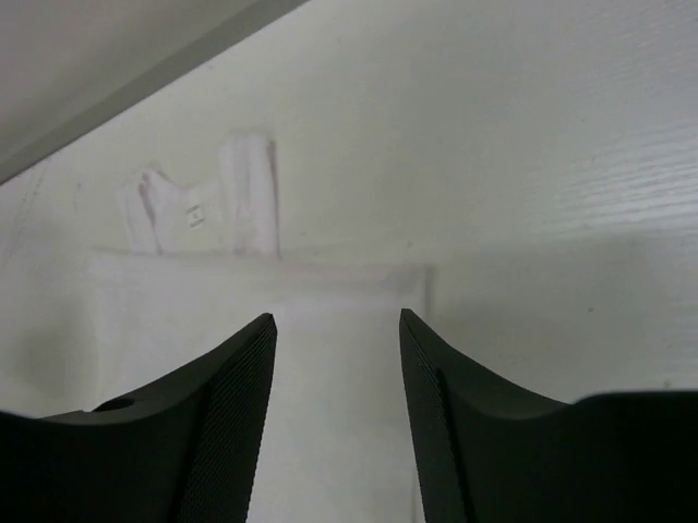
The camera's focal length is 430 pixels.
For the folded cloth at (217, 294) to come early in a sideways sweep across the picture, which side should the sweep start on, right or left?
left
Suppose a half-photo thumbnail must exclude the part of the folded cloth at (217, 294). Which half, right or left, should it show?
right
